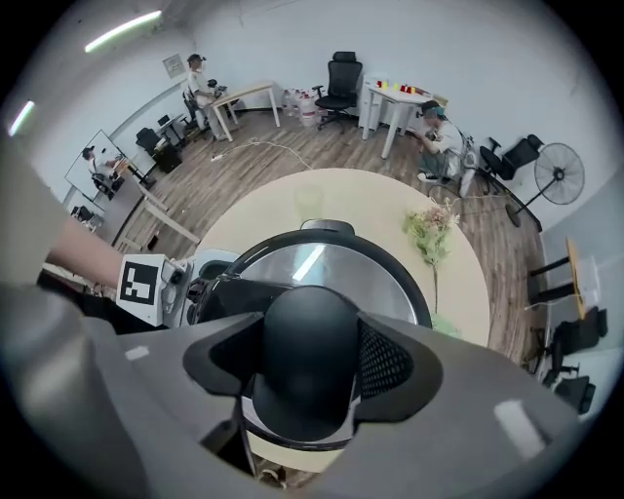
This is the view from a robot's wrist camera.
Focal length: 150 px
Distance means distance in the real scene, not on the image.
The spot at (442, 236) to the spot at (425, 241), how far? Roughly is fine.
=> 0.07 m
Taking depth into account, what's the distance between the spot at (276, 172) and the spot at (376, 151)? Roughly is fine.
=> 1.42 m
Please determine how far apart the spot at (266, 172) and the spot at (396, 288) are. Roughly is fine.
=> 2.01 m
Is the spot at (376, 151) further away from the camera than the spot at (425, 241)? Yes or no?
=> Yes
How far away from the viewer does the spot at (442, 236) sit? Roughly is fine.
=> 0.35 m
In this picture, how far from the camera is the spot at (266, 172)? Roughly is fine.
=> 1.75 m
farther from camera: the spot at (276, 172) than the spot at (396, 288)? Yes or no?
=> Yes
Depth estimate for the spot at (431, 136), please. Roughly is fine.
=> 1.10 m
